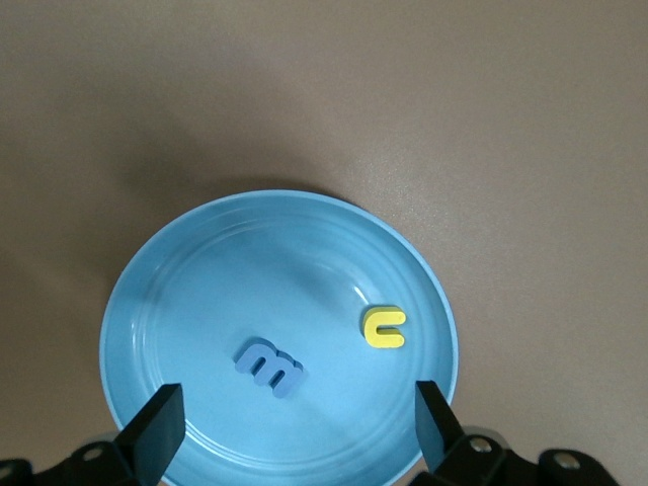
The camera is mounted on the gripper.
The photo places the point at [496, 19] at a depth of 209 millimeters.
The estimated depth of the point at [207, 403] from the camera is 238 millimeters.
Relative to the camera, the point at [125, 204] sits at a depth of 221 millimeters.
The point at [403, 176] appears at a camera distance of 223 millimeters.
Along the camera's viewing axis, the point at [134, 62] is 207 millimeters out.
